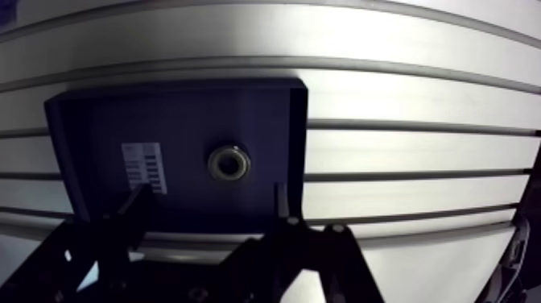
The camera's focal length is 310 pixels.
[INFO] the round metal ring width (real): 3cm
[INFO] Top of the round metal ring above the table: 2cm
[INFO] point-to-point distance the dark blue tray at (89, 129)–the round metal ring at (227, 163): 13cm
